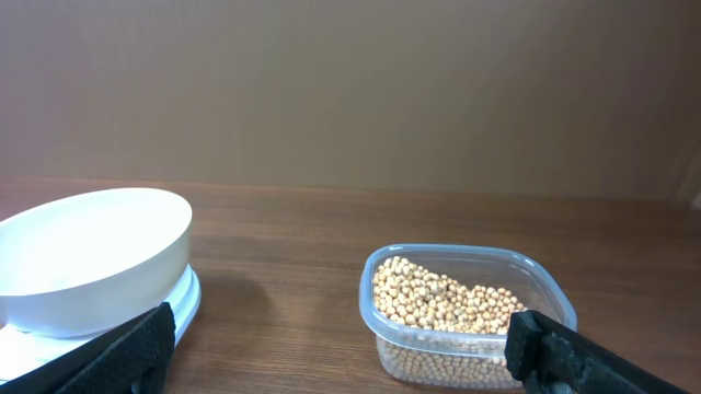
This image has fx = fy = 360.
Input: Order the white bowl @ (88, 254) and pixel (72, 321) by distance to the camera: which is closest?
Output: pixel (72, 321)
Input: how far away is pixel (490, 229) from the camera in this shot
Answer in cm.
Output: around 51.6cm
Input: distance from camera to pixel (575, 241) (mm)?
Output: around 488mm
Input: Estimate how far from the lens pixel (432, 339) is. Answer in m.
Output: around 0.239m
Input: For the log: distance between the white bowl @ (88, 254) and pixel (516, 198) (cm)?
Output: around 61.2cm
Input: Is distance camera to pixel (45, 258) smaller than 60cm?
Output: yes
